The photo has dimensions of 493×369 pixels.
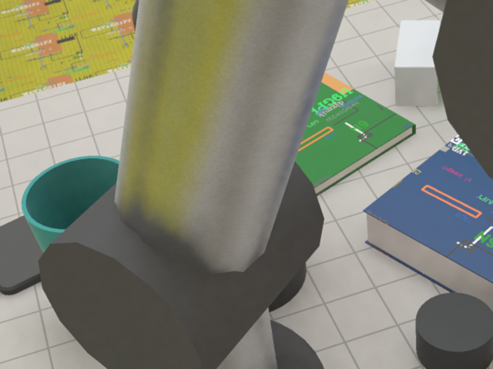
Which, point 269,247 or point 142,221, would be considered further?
point 269,247

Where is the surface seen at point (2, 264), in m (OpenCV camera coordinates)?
(-0.189, 0.062, 0.797)

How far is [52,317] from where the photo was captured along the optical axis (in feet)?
2.492

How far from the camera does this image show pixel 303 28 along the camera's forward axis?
1.264ft

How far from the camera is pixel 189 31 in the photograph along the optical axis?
38.8 cm

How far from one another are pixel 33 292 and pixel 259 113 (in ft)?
1.368

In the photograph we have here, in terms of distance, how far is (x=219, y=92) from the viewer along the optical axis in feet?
1.329

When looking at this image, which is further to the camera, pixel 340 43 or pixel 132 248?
pixel 340 43

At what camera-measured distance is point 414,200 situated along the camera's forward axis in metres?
0.761

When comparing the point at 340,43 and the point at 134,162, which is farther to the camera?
the point at 340,43

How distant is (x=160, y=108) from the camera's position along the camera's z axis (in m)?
0.428

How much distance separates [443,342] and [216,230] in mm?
245

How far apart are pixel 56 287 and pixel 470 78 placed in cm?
29.6

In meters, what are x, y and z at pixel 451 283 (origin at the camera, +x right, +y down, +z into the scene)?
(0.145, 0.070, 0.730)

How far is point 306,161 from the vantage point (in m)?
0.846

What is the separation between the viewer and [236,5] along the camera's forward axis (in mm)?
369

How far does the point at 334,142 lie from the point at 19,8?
2.322m
